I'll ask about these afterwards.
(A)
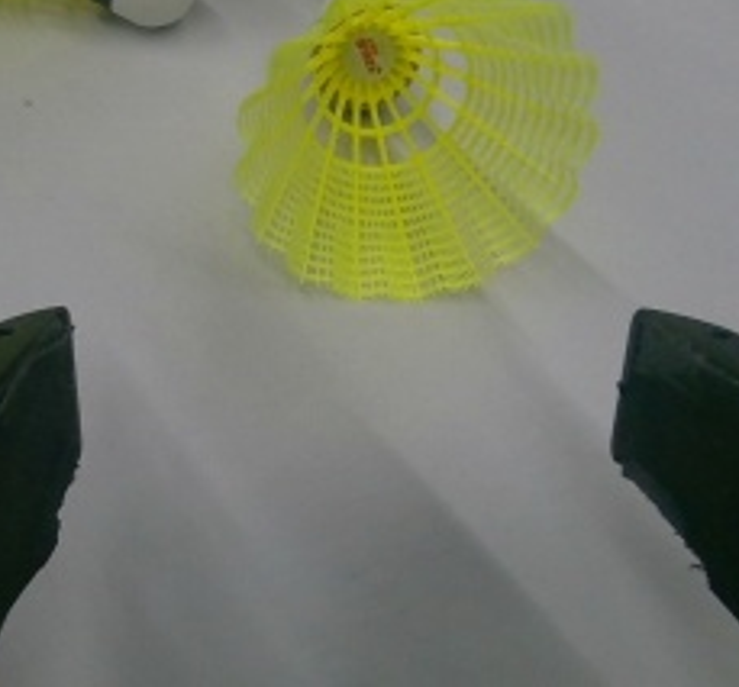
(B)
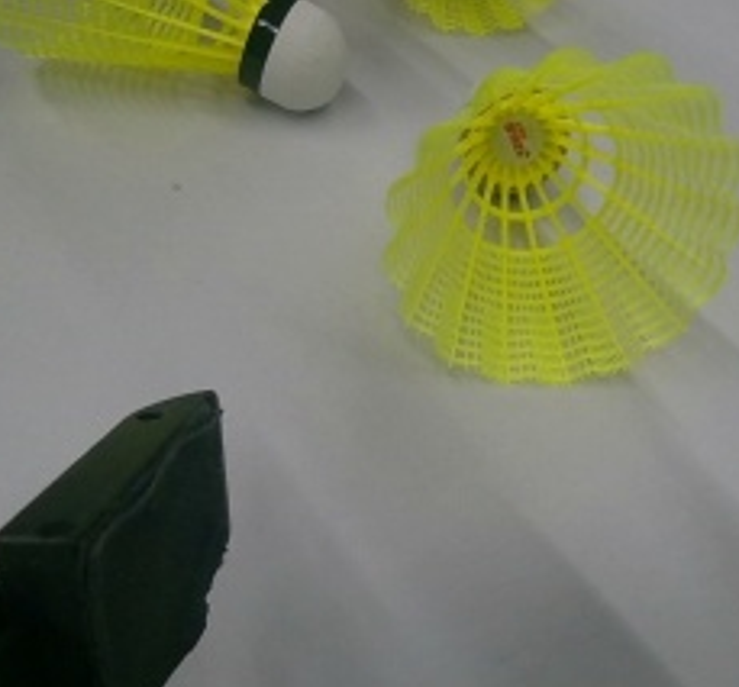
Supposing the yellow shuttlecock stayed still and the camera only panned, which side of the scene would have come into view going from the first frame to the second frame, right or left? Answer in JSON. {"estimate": "left"}
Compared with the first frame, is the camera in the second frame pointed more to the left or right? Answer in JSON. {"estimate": "left"}
